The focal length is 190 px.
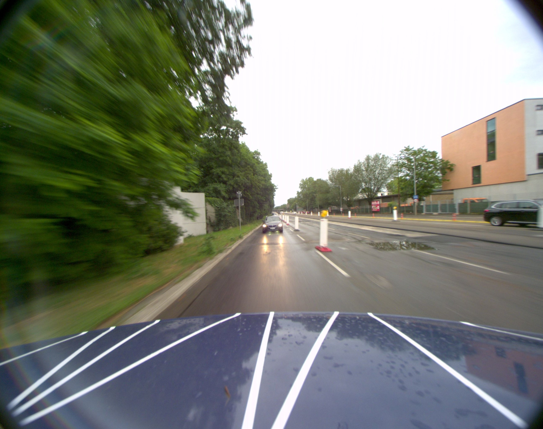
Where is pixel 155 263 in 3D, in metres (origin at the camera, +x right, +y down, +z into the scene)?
(-4.56, 1.84, 7.47)

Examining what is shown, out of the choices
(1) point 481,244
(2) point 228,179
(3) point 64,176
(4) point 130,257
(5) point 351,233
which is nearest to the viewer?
(3) point 64,176

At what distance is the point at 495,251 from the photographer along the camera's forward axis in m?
7.07

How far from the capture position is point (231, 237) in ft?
44.6

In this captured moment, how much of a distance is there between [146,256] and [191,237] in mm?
8257

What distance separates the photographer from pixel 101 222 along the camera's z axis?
4258 mm

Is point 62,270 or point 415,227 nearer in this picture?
point 62,270

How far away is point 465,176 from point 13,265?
47017 millimetres

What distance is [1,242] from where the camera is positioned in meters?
2.42

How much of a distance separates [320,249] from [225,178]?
18.9 metres

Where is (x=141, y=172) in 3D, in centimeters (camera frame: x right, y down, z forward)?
(-258, -87, 375)

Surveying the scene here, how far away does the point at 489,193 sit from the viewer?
28.4 meters

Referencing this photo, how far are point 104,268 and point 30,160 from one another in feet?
14.1

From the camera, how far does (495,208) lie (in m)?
12.5

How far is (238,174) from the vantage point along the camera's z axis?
25.6m

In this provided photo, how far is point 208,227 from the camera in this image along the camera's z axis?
65.1 feet

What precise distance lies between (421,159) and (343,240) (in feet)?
111

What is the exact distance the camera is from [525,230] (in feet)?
35.8

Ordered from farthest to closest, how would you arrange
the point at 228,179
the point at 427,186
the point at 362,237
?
1. the point at 427,186
2. the point at 228,179
3. the point at 362,237

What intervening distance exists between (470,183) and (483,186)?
197cm

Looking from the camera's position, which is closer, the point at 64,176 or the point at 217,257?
the point at 64,176

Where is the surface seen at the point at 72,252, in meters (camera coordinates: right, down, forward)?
(-4.66, 0.83, 4.45)
